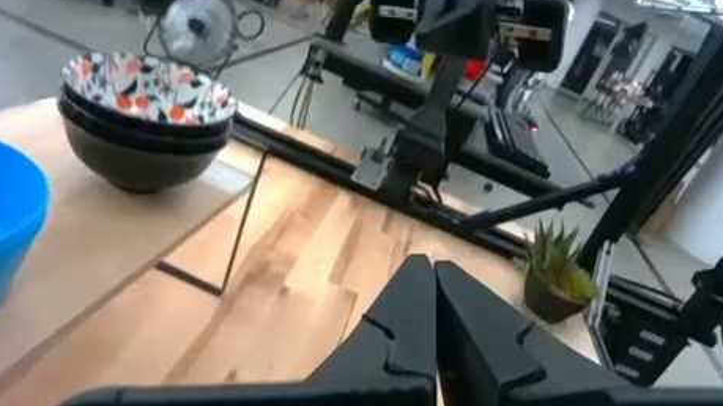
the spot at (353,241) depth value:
0.893 m
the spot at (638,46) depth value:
4.546 m
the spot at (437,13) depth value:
0.436 m
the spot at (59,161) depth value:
0.407 m
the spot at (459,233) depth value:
1.094 m
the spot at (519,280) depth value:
1.011 m
